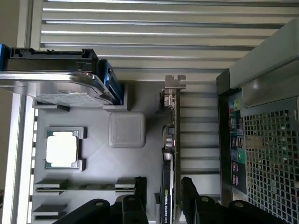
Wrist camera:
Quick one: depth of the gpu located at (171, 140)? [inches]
It's about 8 inches away.

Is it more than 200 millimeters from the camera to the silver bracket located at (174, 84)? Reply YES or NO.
NO

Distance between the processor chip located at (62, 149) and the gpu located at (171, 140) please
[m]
That's roughly 0.16 meters.

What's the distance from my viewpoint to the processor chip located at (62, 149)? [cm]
It's 26 centimeters away.

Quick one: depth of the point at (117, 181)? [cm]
I'd say 27 centimeters.

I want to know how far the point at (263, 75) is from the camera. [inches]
7 inches or so.

